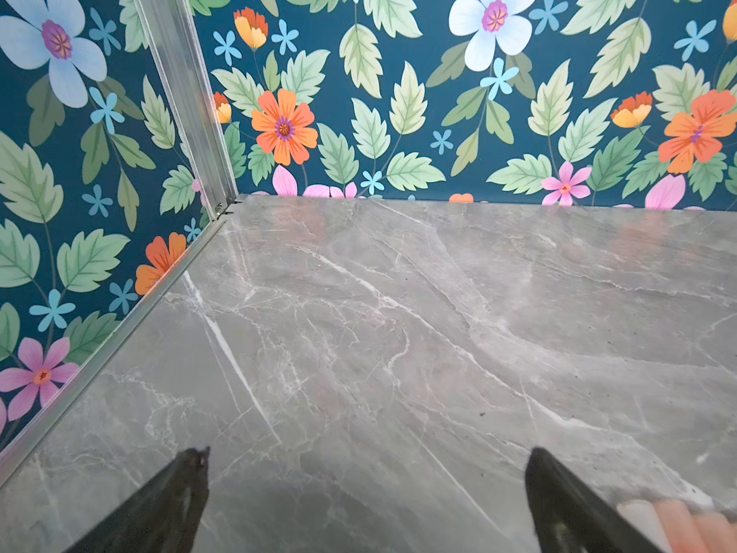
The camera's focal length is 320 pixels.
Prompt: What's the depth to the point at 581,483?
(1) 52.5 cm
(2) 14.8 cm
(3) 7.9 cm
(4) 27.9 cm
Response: (3) 7.9 cm

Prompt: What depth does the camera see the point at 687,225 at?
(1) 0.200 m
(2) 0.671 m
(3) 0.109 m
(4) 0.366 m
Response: (4) 0.366 m

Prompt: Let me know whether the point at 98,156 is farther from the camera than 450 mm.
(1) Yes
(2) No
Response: (2) No

